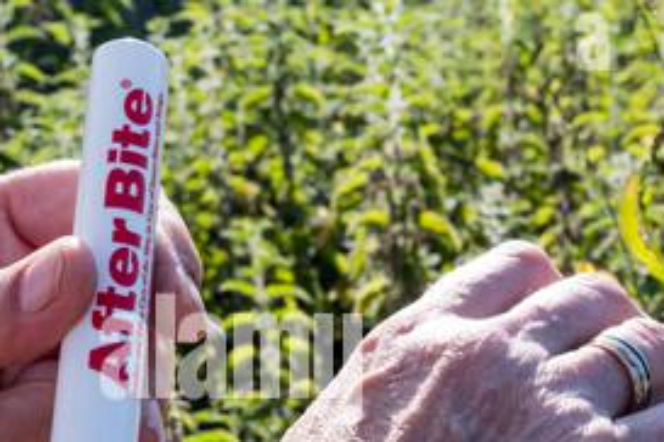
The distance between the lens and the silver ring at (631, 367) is 45.8 cm.
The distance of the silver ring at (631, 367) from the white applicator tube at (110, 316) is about 11.2 cm.
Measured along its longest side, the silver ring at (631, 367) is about 1.7 cm.
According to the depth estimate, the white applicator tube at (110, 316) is 45.3 cm from the camera.
